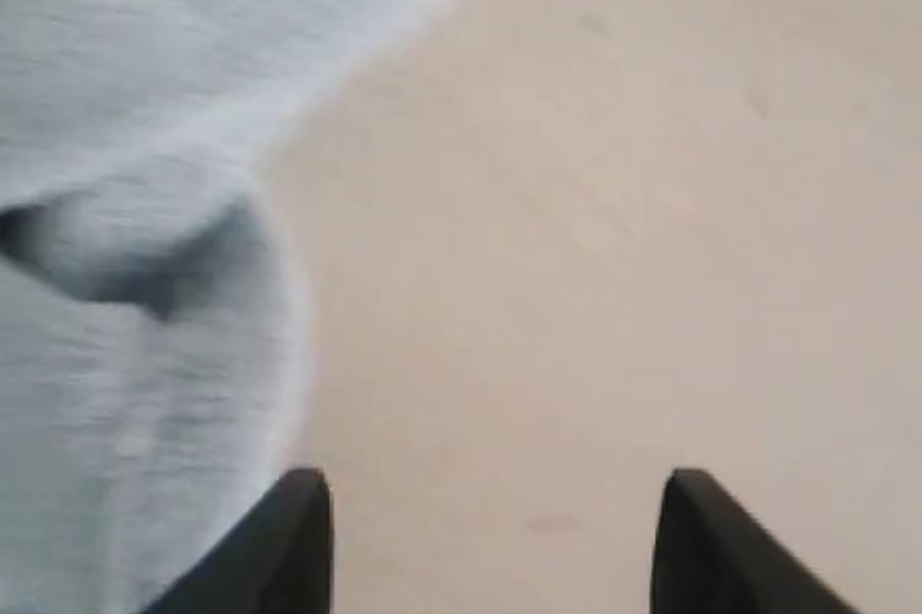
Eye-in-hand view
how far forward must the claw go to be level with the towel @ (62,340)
57 mm
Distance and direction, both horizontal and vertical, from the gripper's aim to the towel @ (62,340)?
left by 74 mm; up by 1 mm
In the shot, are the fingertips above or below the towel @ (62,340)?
below
